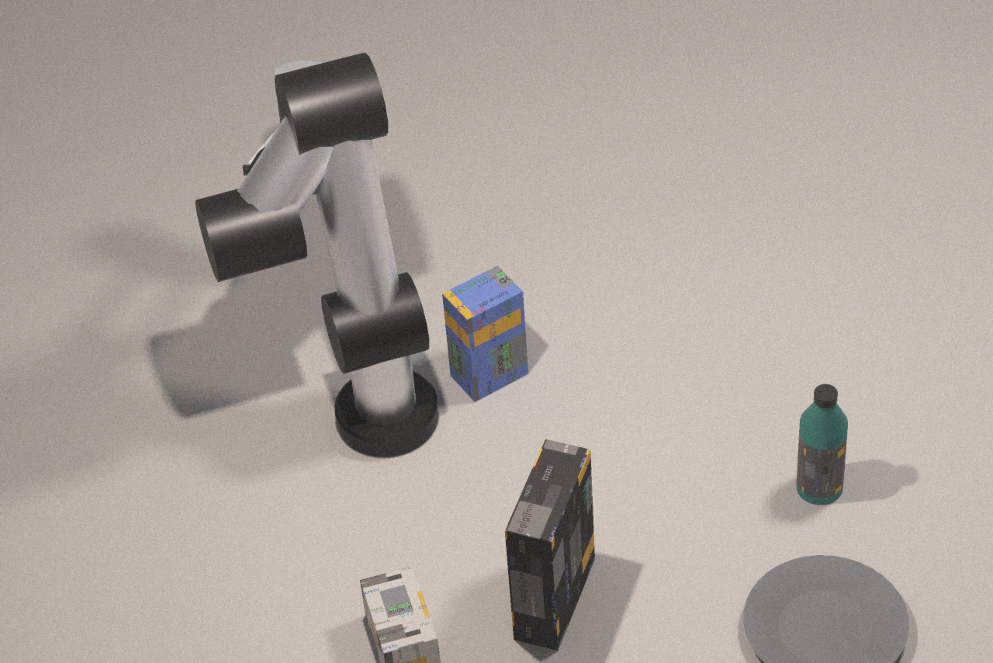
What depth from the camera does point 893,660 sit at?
2.902 m

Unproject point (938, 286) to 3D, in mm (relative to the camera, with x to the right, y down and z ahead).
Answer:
(628, -63, 3366)

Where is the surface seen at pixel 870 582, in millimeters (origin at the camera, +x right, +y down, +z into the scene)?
(472, 317, 2992)

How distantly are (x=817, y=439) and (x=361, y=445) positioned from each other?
617 millimetres

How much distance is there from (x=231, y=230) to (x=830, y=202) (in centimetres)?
99.6

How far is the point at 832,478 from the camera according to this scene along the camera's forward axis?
3.067 m

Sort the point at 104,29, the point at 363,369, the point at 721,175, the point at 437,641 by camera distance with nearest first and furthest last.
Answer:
the point at 437,641
the point at 363,369
the point at 721,175
the point at 104,29

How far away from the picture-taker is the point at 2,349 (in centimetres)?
338.2

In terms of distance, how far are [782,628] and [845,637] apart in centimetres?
7.8

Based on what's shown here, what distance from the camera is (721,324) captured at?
3.338 m

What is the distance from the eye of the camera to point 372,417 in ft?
10.461

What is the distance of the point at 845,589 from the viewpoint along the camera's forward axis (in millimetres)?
2997

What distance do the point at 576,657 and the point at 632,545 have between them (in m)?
0.192

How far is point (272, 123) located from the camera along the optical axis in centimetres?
369.2

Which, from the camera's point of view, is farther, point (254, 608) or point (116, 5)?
point (116, 5)

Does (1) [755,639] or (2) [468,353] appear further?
(2) [468,353]

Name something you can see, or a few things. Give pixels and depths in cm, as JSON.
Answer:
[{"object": "bottle", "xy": [821, 448], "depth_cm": 302.1}]

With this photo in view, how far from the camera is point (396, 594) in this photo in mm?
2946
